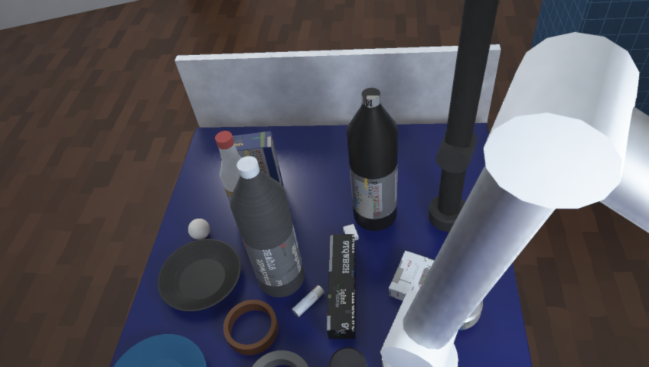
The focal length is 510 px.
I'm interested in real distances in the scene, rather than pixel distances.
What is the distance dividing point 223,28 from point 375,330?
2.250 m

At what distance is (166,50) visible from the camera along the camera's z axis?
2.654 metres

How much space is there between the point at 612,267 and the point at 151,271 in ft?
4.504

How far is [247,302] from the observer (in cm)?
90.8

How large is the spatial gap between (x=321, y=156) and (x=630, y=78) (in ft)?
2.732

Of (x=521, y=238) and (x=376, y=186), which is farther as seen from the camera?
(x=376, y=186)

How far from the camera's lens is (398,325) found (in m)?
0.732

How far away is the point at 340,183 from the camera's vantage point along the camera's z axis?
110.5 cm

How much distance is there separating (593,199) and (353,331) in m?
0.560

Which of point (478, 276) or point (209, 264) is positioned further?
point (209, 264)

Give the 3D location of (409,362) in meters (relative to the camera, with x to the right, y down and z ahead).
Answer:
(0.119, 0.252, 0.718)

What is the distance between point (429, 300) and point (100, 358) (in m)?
1.299

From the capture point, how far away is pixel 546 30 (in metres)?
1.730

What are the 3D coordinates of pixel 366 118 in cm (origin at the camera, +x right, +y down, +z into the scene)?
(6.9, -10.6, 82.4)

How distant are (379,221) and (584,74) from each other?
663mm

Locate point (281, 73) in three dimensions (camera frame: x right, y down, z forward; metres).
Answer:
(-0.100, -0.255, 1.176)

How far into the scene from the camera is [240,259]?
999 millimetres

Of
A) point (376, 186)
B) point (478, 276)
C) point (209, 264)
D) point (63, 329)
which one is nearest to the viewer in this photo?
point (478, 276)

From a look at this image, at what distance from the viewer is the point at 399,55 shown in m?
1.114

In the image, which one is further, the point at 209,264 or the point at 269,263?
the point at 209,264

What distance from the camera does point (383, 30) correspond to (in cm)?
258.3

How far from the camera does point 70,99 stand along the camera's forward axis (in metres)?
2.449

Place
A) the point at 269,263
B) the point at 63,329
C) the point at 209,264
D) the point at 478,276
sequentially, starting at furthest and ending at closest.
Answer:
the point at 63,329 → the point at 209,264 → the point at 269,263 → the point at 478,276
